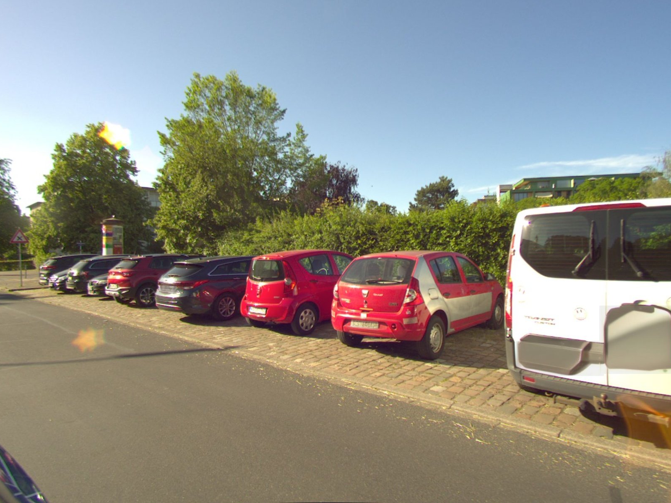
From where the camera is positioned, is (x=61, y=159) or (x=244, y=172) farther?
(x=61, y=159)

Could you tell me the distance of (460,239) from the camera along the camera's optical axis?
12088 mm

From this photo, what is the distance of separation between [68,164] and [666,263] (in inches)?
2211

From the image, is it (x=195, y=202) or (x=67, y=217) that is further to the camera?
(x=67, y=217)

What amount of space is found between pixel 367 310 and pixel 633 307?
336 centimetres

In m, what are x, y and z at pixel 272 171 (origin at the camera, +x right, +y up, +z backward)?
(-3.06, 3.84, -20.53)

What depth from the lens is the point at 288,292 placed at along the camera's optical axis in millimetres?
7752

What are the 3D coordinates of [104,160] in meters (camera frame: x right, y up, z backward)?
(-28.12, 10.77, -50.75)

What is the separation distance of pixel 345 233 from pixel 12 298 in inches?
571

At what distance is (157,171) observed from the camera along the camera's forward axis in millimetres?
25256

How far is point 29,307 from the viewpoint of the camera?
1375 centimetres

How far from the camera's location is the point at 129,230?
161 feet

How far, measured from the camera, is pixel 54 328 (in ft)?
31.1

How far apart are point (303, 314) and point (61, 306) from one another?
10.9 metres

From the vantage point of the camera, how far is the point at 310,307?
26.8 ft

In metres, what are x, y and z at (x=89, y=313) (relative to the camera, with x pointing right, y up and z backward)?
(-7.10, -1.74, -12.00)

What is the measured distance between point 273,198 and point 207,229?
11.9 feet

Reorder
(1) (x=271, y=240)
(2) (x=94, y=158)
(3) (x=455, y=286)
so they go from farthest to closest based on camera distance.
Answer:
(2) (x=94, y=158) → (1) (x=271, y=240) → (3) (x=455, y=286)

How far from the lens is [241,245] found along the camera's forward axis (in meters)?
19.0

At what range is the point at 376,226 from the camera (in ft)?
46.2

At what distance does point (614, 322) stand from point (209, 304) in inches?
307

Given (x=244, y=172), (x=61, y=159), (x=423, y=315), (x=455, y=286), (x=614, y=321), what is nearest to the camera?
(x=614, y=321)

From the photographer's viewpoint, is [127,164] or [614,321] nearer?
[614,321]
